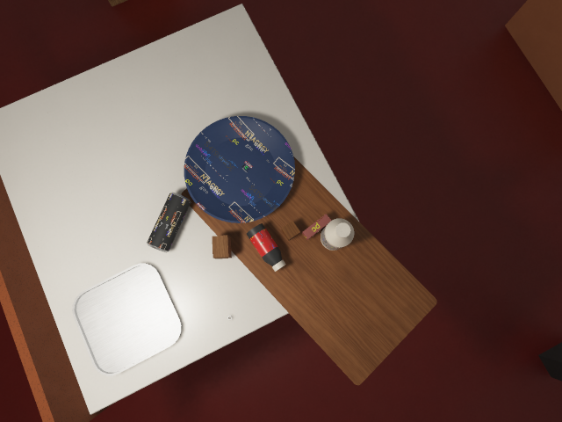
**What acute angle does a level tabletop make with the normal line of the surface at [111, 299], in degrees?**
90

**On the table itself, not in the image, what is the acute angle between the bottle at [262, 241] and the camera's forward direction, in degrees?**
35

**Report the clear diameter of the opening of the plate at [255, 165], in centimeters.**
25.5

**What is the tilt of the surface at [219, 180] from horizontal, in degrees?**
0

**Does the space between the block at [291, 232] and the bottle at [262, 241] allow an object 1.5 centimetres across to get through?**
yes

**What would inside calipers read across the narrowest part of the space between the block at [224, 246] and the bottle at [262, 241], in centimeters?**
4.0

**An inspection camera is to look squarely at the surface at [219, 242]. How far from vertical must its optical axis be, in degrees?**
0

